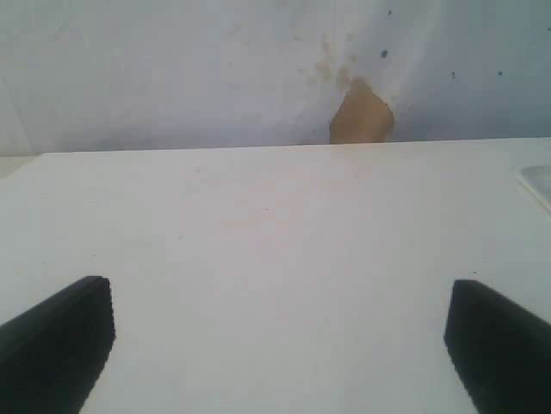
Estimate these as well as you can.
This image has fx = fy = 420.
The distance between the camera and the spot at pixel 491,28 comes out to 605mm.
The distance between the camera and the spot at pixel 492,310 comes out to 98mm.
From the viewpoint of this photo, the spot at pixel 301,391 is 289mm away.
